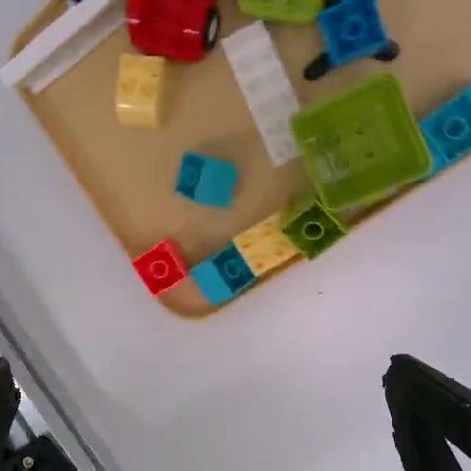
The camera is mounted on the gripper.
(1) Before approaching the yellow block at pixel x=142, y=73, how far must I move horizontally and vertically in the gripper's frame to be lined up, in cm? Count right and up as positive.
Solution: [-4.1, 5.9]
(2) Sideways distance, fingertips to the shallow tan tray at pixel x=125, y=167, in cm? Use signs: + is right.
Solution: -6.0
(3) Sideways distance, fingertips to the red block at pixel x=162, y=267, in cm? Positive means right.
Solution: -2.8
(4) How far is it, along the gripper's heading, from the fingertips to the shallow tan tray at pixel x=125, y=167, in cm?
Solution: 22.8
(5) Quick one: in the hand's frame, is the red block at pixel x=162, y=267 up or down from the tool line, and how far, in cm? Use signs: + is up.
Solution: -7.2
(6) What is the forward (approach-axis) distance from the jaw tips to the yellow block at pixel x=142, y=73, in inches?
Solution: 8.9
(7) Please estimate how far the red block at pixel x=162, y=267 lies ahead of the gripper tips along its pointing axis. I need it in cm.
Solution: 17.8
